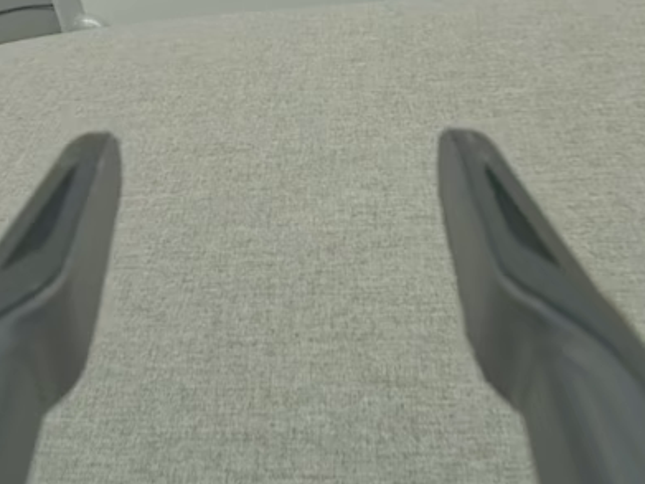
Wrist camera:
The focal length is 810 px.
Prompt: is the surface at (x=58, y=336) nearer to camera compared to the surface at (x=259, y=253)
Response: yes

Prompt: Is the separation between the surface at (x=518, y=332) and the camera under 4 centimetres?
Response: no

Prompt: Depth to the surface at (x=629, y=170), please. (in cm) A rough figure will do.
Response: 30 centimetres

Prompt: Is it the surface at (x=500, y=473) or the surface at (x=129, y=367) that's farther from the camera?
Response: the surface at (x=129, y=367)

